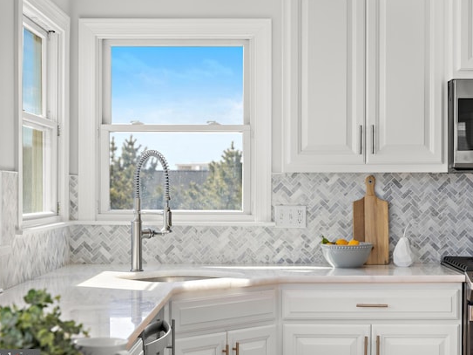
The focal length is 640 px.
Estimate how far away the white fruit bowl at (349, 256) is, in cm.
319.1
